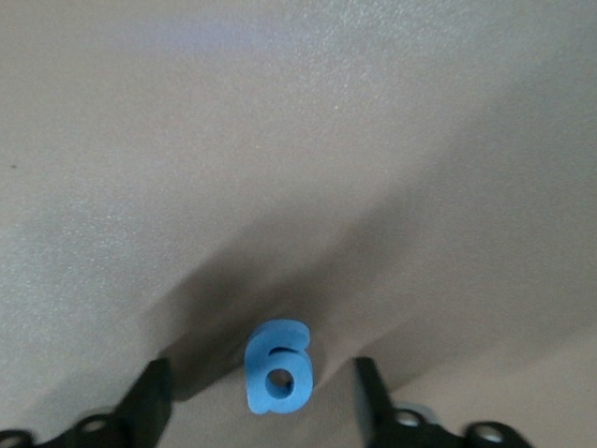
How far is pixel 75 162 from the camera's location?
0.137m

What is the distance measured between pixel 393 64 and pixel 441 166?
0.036 metres

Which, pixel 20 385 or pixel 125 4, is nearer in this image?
pixel 125 4

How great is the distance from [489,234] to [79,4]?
153 mm

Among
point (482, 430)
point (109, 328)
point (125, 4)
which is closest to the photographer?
point (482, 430)

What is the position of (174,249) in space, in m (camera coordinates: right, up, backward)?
(-0.043, -0.009, -0.143)

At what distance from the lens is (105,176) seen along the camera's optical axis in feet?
0.451

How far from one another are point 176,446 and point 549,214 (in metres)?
0.161

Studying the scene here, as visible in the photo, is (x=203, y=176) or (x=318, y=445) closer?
(x=203, y=176)

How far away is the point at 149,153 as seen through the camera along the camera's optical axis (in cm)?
13.6

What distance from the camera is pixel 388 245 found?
143 mm

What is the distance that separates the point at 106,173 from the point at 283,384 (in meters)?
0.097

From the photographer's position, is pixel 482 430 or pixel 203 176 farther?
pixel 203 176

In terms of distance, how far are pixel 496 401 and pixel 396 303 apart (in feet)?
0.182

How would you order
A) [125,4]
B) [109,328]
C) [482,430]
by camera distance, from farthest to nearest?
[109,328] > [125,4] > [482,430]

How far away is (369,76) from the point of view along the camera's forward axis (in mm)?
132

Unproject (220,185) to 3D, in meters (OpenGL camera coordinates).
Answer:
(-0.026, 0.013, -0.139)

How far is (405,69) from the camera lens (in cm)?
13.2

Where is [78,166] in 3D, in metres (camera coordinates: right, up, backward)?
(-0.074, 0.019, -0.137)

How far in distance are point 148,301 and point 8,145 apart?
2.77 inches

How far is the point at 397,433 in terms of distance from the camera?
4.15 inches

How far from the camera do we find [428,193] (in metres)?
0.140

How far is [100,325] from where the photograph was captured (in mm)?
148
